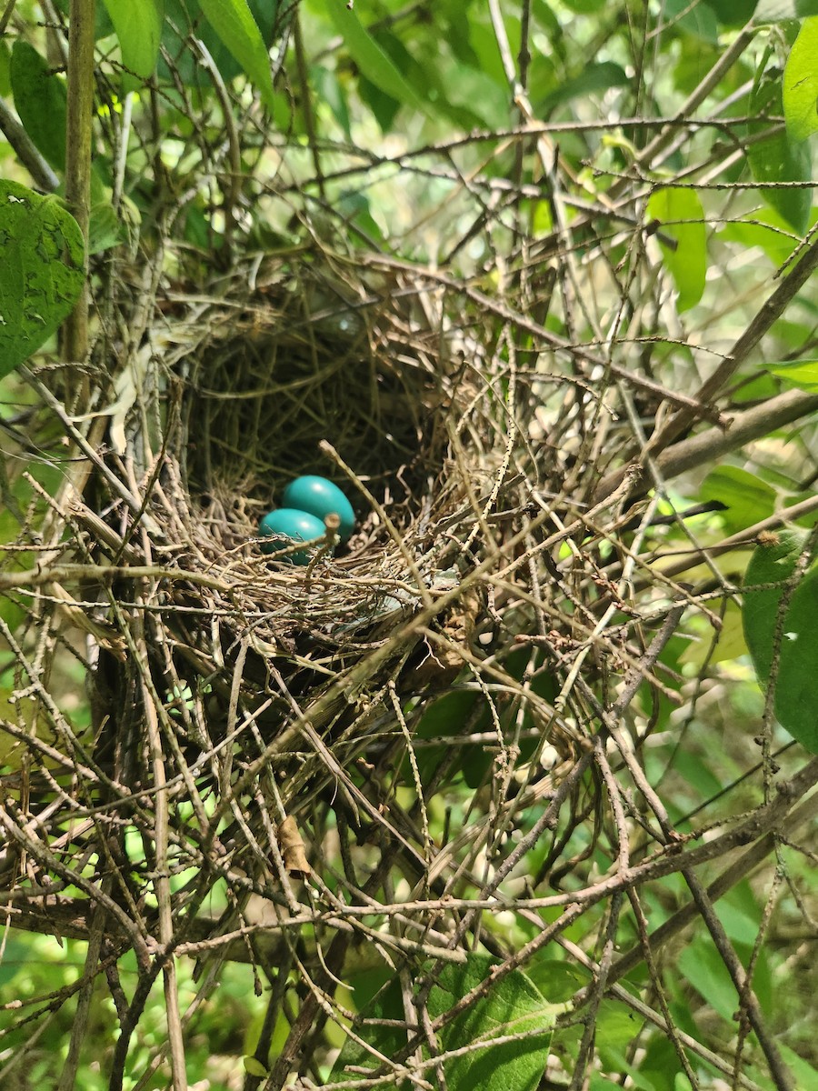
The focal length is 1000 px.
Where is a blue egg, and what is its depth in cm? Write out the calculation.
Pixel: (321, 501)
Opposite edges: (289, 484), (354, 522)
Size in pixels = √((354 − 289)² + (522 − 484)²) = 75 px
Physical size ≈ 2.4 cm
Depth = focal length × physical size / size in pixels = 1000 × 2.4 / 75 = 32.0 cm
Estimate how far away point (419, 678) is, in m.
0.230
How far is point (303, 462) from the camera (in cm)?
35.0
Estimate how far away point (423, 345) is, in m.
0.302
